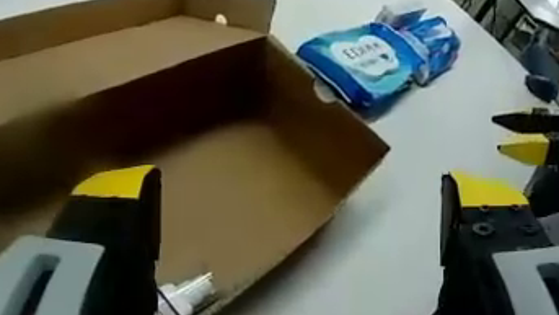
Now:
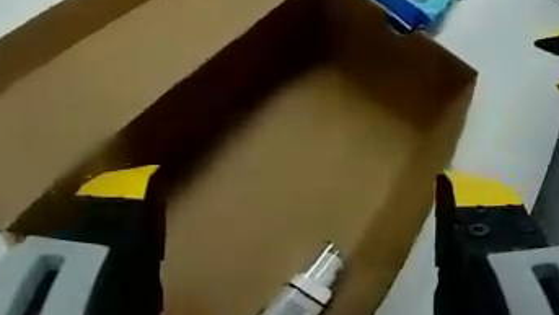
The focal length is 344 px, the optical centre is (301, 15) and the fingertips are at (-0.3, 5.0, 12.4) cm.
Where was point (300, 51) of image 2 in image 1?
[239, 101]
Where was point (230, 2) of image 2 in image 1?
[179, 41]
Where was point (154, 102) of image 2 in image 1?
[84, 96]
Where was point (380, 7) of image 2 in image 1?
[313, 72]
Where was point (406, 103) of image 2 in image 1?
[324, 166]
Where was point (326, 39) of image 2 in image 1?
[264, 96]
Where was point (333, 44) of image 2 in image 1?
[268, 101]
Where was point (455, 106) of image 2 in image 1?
[364, 175]
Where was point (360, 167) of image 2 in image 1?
[263, 210]
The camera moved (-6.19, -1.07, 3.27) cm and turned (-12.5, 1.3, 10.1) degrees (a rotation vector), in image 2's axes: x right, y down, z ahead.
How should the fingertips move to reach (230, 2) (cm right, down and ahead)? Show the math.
In image 1: (179, 41)
Lens distortion: too large to triangulate
Depth by eye ≈ 26.3 cm
Right of the camera = (x − centre x) × depth / focal length = (230 − 301) × 26.3 / 344 = -5.4 cm
Down from the camera = (y − centre y) × depth / focal length = (2 − 15) × 26.3 / 344 = -1.0 cm
From the fingertips = (right, down, depth) − fingertips = (-5.4, -1.0, 26.3) − (-0.3, 5.0, 12.4) = (-5.1, -6.0, 13.9) cm
Between the fingers? no
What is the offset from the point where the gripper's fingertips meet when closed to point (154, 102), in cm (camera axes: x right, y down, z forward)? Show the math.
In image 1: (84, 96)
Lens distortion: too large to triangulate
Depth by eye ≈ 16.6 cm
Right of the camera ≈ -7.8 cm
Down from the camera ≈ 4.6 cm
From the fingertips = (right, down, depth) − fingertips = (-7.8, 4.6, 16.6) − (-0.3, 5.0, 12.4) = (-7.5, -0.4, 4.2) cm
Between the fingers? no
